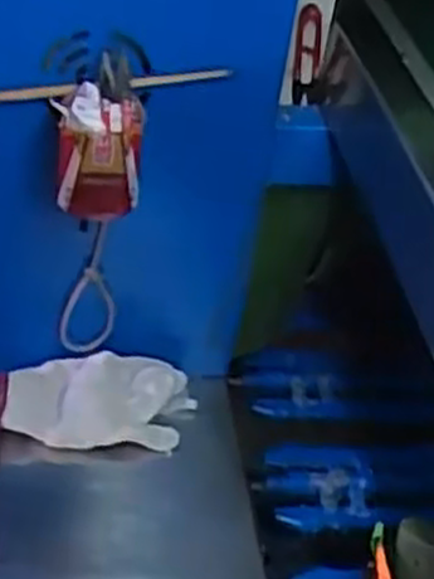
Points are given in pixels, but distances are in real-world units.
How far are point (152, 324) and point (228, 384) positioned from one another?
12.9cm

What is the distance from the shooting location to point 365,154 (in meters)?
0.822

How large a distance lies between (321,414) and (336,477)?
89 millimetres

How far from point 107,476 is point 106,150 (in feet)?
1.074

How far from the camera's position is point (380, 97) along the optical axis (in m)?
0.809

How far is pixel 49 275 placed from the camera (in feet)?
2.950

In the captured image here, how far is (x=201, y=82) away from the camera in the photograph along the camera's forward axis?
0.769 metres

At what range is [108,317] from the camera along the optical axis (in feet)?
3.049

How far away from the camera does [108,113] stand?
2.427 ft

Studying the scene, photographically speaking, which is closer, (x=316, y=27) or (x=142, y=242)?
(x=316, y=27)

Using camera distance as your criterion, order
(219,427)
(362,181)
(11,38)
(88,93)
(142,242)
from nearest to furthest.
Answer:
(88,93)
(362,181)
(142,242)
(219,427)
(11,38)

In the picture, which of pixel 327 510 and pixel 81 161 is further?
pixel 327 510

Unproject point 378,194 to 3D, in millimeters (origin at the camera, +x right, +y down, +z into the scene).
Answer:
(133, -79, 817)

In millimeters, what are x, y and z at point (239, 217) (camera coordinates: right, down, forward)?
(20, -67, 896)

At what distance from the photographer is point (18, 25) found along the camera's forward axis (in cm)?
147.9

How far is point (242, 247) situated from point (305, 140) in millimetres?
134

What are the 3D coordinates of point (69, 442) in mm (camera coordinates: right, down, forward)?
(-140, 145, 906)

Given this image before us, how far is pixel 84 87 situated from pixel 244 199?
0.204m

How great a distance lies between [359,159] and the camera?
829 millimetres

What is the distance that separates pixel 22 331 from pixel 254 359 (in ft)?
0.877

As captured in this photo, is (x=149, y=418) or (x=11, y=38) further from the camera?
(x=11, y=38)

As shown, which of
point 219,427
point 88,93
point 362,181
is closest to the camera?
point 88,93

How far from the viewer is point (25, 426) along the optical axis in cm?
90.0
